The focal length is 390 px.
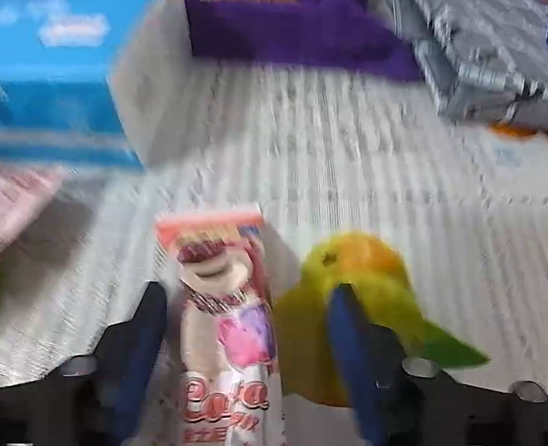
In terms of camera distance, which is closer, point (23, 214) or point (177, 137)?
point (23, 214)

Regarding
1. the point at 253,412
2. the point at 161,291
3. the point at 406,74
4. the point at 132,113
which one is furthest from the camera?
the point at 406,74

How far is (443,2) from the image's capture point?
171 millimetres

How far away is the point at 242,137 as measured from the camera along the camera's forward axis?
0.17m

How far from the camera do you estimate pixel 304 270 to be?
0.14 m

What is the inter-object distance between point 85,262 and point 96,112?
5.6 centimetres

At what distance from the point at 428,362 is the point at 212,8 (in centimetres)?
18.1

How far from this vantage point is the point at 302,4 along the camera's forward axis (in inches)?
6.85

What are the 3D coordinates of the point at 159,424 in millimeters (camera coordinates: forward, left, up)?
(101, 33, -60)

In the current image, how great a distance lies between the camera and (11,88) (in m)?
0.11

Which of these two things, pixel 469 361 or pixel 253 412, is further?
pixel 469 361

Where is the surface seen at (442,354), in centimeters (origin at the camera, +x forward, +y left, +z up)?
(11.9, -5.7, -4.5)

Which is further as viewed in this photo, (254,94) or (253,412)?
(254,94)

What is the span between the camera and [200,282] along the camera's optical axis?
0.11 meters

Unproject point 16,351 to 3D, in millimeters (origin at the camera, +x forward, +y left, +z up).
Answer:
(110, 89, -47)

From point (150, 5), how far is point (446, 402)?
16.1 cm

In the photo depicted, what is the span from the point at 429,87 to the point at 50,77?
0.18 m

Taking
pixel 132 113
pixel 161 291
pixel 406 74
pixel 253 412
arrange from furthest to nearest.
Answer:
1. pixel 406 74
2. pixel 132 113
3. pixel 161 291
4. pixel 253 412

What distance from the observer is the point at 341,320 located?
0.10 meters

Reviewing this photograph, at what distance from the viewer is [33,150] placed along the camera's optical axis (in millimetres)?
148

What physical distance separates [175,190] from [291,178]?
47mm

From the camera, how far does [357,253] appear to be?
0.14 metres

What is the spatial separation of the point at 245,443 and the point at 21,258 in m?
0.11
